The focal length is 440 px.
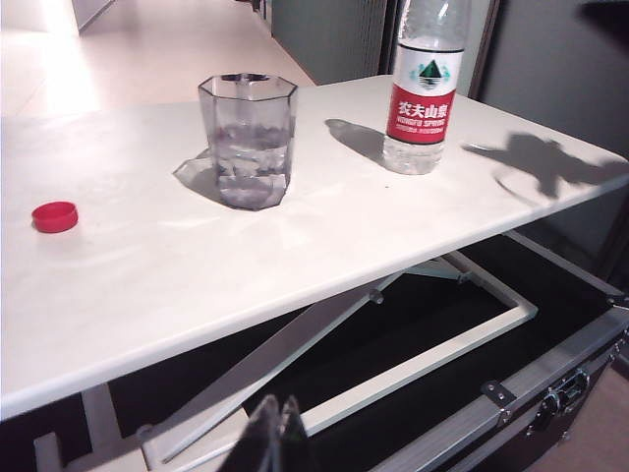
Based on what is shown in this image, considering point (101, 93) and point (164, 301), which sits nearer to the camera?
point (164, 301)

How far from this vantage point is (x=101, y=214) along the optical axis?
38.6cm

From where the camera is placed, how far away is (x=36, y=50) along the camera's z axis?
3.79 m

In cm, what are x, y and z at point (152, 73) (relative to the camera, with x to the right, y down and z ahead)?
(-131.4, -126.6, 346.5)

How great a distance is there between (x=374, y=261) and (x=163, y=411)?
0.31 meters

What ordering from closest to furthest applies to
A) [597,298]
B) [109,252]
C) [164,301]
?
[164,301] → [109,252] → [597,298]

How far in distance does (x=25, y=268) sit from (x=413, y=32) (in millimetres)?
380

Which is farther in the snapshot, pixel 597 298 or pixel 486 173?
pixel 597 298

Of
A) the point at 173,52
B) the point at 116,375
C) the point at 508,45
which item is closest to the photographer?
the point at 116,375

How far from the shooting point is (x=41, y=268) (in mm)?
321

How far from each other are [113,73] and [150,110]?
3.25 m

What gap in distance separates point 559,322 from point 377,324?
0.28 metres

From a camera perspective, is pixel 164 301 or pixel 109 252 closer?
pixel 164 301

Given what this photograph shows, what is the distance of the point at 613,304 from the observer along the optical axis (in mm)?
700

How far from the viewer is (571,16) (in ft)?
3.91

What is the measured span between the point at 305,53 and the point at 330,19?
72.0 centimetres

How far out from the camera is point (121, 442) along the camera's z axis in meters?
0.47

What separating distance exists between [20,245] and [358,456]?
15.14 inches

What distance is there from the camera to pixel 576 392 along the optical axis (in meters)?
0.67

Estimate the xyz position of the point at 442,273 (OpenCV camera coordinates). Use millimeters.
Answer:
(196, 60, 731)

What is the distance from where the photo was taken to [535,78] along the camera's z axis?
133.7 cm

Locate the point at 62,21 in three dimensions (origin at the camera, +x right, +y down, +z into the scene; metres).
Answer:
(-2.480, -2.056, 4.250)

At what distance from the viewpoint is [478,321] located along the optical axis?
2.153 ft
